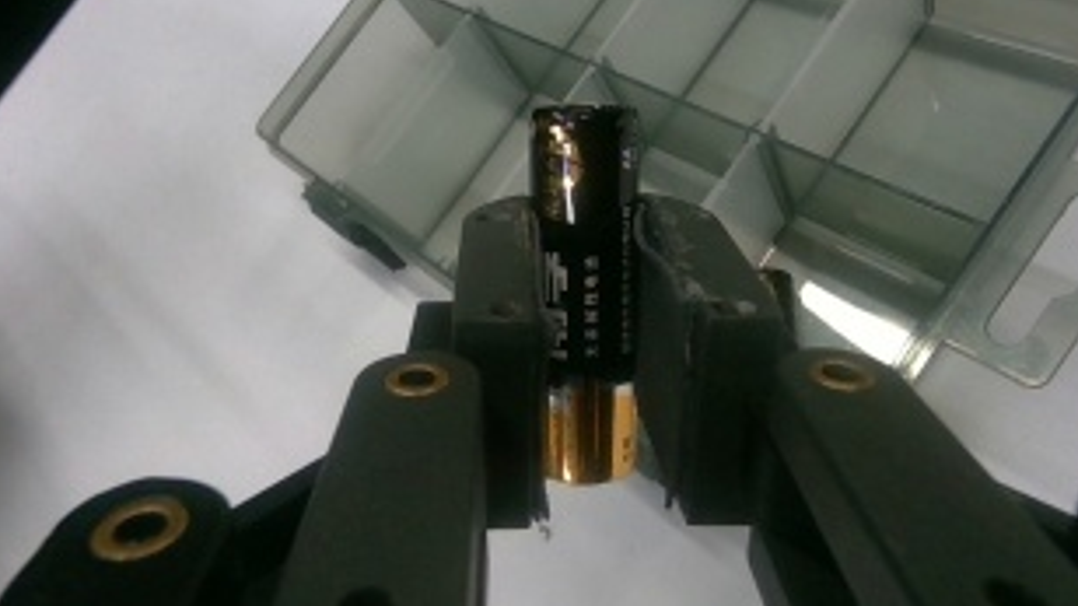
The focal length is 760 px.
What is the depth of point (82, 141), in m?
0.372
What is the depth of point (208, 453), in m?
0.256
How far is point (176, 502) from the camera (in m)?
0.060
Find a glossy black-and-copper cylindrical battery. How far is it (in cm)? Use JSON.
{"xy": [582, 155], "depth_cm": 8.6}
